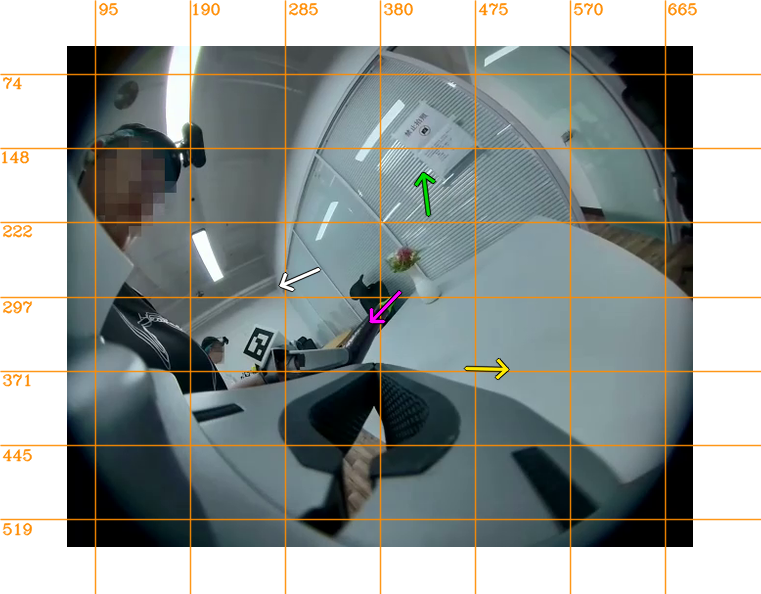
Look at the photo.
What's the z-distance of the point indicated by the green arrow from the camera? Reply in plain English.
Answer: That's 31.4 inches.
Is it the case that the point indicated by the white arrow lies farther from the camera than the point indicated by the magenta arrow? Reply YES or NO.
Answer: YES
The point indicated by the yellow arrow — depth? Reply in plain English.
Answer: About 7.3 inches.
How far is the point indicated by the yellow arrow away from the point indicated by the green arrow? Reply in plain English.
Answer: Around 43.4 inches.
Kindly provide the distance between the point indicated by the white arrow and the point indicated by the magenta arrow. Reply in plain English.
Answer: 152.5 inches
